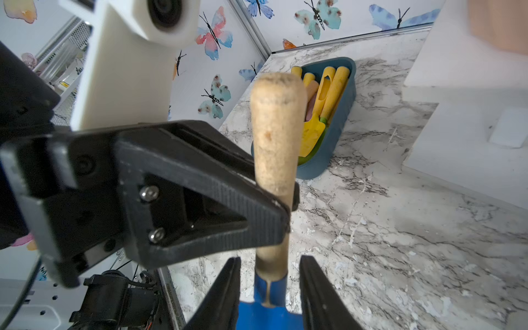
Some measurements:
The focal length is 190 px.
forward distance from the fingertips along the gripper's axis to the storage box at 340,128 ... 10.8 inches
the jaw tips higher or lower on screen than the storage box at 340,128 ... lower
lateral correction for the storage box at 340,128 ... right
